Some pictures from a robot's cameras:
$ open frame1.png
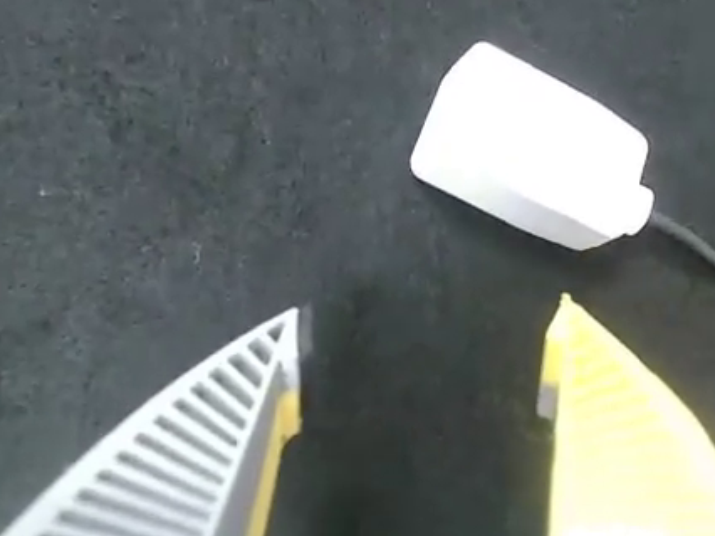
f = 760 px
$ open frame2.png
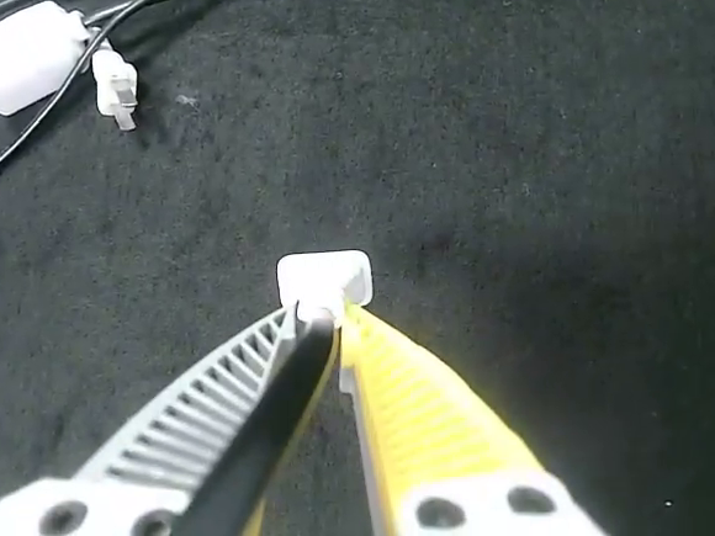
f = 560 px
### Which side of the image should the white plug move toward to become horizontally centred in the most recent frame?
right

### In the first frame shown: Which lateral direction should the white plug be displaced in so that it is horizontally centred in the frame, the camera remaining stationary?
left

